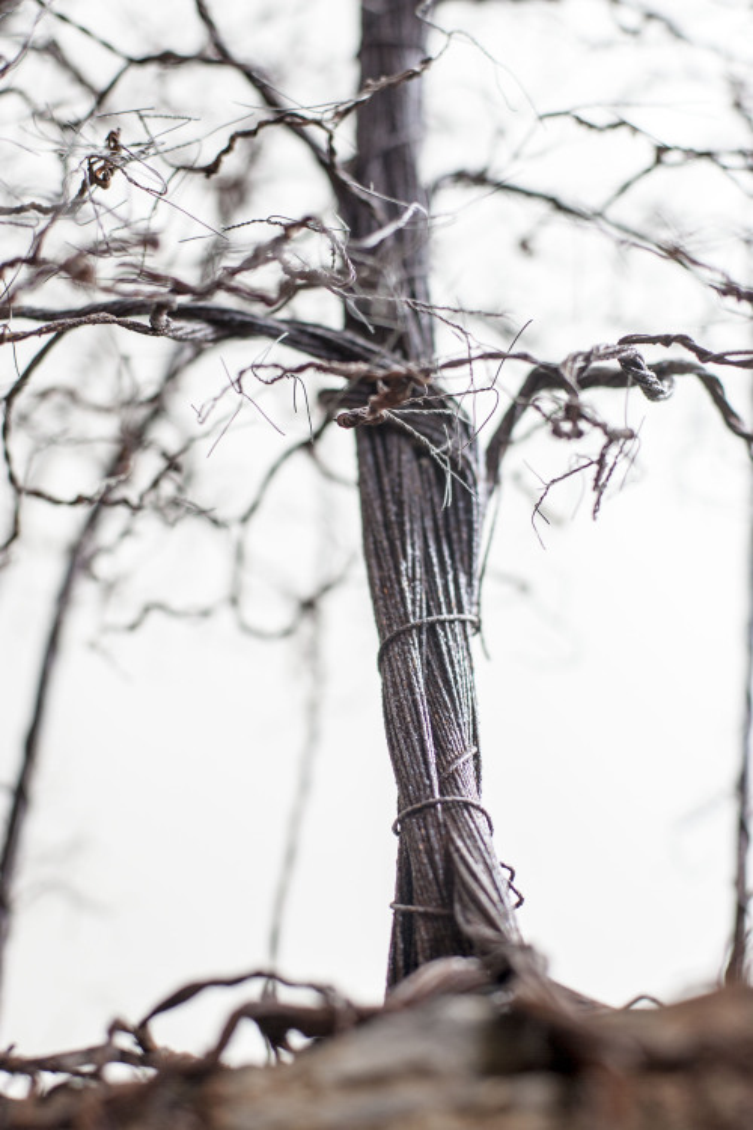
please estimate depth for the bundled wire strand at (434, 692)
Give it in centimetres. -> About 32.2 centimetres from the camera.
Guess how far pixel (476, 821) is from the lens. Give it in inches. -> I'd estimate 12.2 inches.
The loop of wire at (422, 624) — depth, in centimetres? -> It's 32.8 centimetres away.
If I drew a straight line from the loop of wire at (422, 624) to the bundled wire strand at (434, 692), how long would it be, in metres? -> Just about 0.015 metres.
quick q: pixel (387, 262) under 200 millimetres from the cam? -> No
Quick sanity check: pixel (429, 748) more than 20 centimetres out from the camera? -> Yes
